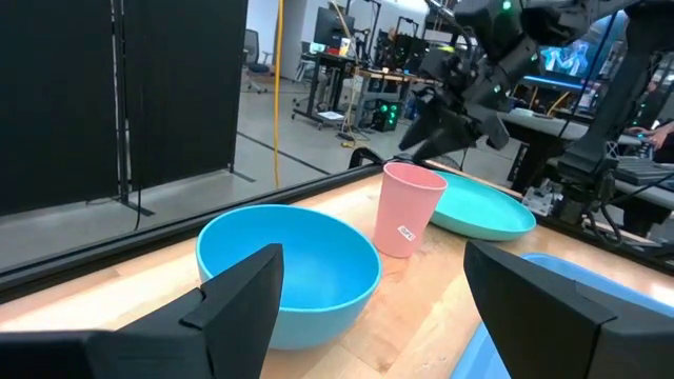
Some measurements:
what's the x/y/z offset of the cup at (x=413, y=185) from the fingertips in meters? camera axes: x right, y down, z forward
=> (0.075, -0.027, 0.287)
